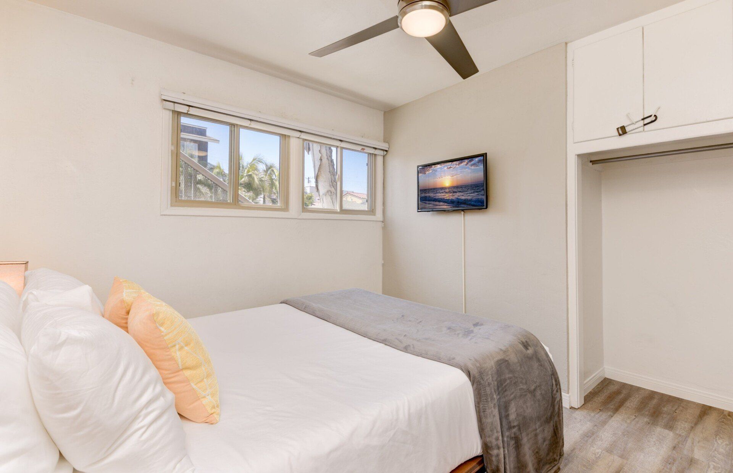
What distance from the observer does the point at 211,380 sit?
1.13 m

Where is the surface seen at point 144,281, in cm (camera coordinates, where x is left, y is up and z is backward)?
(170, -34, -262)

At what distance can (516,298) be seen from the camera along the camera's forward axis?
9.62 feet

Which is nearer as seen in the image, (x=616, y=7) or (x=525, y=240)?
(x=616, y=7)

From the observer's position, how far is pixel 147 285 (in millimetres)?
2627

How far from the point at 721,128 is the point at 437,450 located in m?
2.47

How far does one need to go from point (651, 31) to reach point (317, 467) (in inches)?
124

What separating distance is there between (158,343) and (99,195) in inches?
78.3

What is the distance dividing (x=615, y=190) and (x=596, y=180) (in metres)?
0.18

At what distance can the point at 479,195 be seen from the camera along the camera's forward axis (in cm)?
314

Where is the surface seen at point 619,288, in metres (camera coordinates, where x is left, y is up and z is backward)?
(-2.18, -0.45, -2.94)

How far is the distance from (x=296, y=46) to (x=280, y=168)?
1.15m

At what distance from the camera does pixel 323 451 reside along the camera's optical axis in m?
0.99

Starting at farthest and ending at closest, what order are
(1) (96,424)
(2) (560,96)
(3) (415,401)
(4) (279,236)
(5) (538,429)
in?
(4) (279,236)
(2) (560,96)
(5) (538,429)
(3) (415,401)
(1) (96,424)

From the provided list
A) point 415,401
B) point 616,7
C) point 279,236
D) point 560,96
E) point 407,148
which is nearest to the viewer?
point 415,401

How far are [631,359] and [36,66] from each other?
16.2 ft

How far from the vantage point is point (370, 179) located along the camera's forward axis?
14.0 feet

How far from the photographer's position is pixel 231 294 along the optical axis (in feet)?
9.99

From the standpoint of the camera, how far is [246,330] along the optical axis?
1.98 metres

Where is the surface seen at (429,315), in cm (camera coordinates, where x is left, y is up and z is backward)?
(-40, -50, -216)

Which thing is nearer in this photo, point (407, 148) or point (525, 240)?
point (525, 240)

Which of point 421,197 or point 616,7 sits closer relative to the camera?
point 616,7

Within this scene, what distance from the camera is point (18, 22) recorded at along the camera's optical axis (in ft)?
7.15
